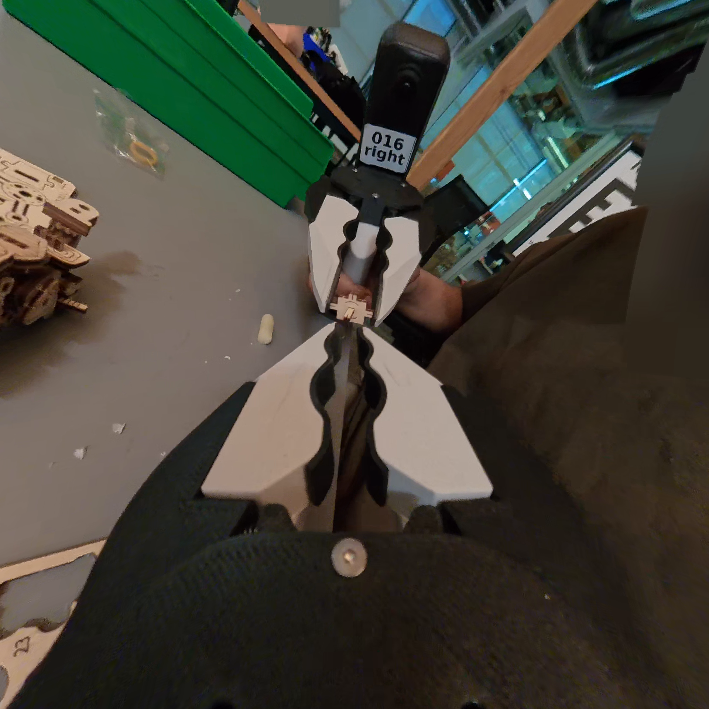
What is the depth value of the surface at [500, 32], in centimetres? Estimated at 342.8 cm.
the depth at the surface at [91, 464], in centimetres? That's 11.6 cm.
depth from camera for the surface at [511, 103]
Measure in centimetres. About 487.1 cm.
